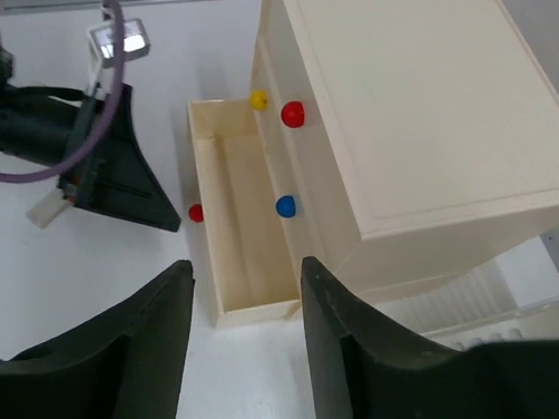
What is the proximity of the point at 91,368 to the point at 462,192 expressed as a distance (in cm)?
24.0

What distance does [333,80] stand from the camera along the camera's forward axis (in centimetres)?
28.2

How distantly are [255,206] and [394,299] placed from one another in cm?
18.0

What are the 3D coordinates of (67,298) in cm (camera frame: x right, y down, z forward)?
(-21.1, 8.8, 42.7)

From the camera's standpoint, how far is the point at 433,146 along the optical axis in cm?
27.0

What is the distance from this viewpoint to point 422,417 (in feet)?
0.15

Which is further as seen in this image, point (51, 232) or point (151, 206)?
point (51, 232)

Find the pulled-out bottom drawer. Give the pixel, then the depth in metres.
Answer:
(238,220), 0.489 metres

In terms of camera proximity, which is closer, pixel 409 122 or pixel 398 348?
pixel 398 348

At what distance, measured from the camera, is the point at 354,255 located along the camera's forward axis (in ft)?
0.87

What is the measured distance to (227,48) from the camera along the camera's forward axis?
0.59 meters

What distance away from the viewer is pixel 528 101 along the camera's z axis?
0.30 m

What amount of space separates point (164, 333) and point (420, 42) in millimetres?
279

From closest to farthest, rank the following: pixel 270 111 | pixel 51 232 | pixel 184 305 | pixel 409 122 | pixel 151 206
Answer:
pixel 184 305, pixel 409 122, pixel 151 206, pixel 270 111, pixel 51 232

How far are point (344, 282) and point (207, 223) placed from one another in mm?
146

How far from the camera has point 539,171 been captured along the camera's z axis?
0.27 meters

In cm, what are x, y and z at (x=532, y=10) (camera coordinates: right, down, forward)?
(30.3, -23.8, 53.3)

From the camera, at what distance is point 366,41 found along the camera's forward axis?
0.30 m
